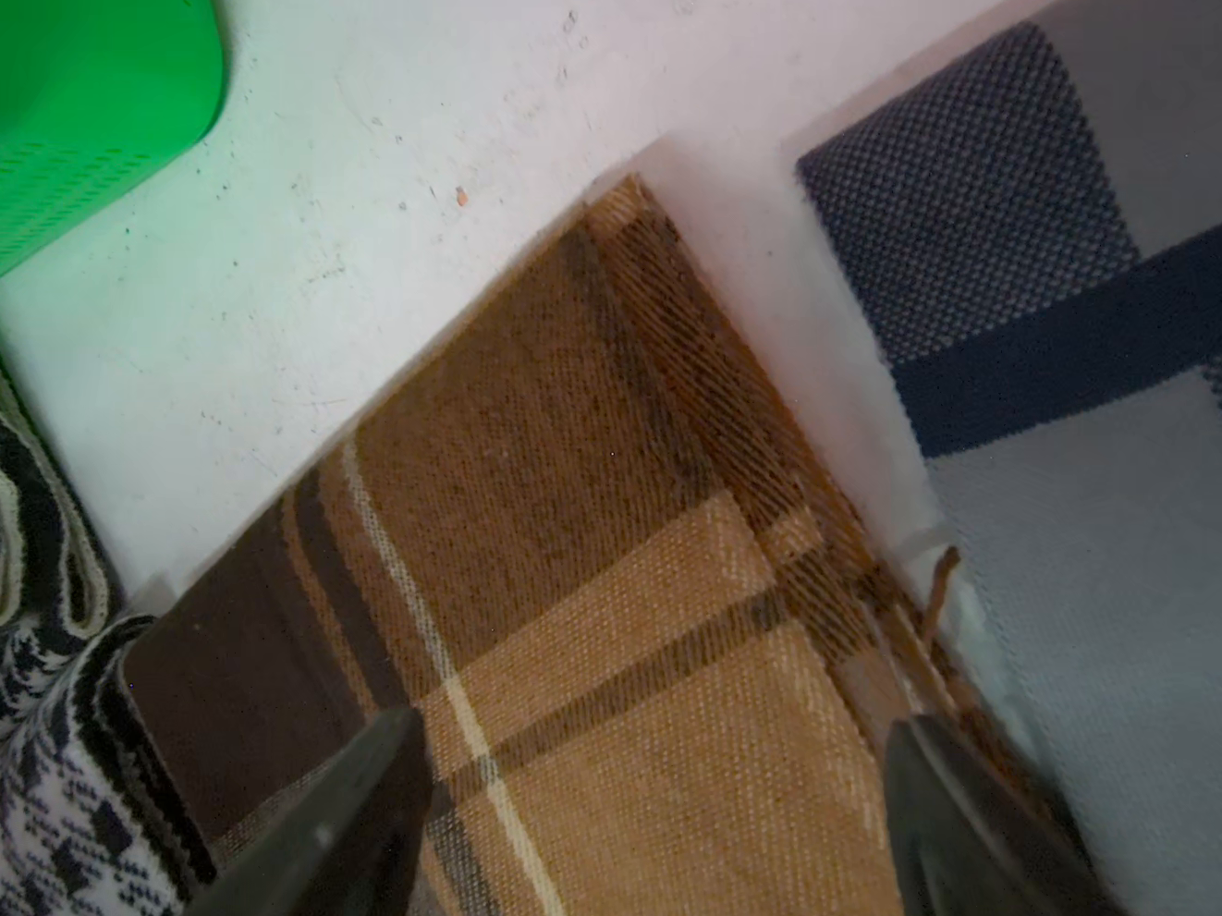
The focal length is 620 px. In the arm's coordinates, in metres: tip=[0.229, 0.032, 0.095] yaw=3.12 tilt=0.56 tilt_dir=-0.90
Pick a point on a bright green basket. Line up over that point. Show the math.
Bright green basket: at (18, 57)
Spot straight below the gripper: (760, 622)
Offset right in the picture: about -0.218 m
Offset up in the picture: about 0.139 m
Picture right, in the arm's axes = (cos(yaw), sin(yaw)) = (cos(3.12), sin(3.12)) = (-1.000, 0.022)
Picture up, in the arm's axes = (-sin(yaw), cos(yaw)) = (-0.022, -1.000)
Move = offset right * picture right + offset up * picture up = -0.218 * (-1.000, 0.022) + 0.139 * (-0.022, -1.000) = (0.215, -0.144) m
Goal = tip + move = (0.229, 0.032) + (0.215, -0.144) = (0.444, -0.112) m
Length of the move = sqrt(0.215^2 + (-0.144)^2) = 0.259 m
Lined up already (within 0.02 m)? 0.259 >= 0.02, so no
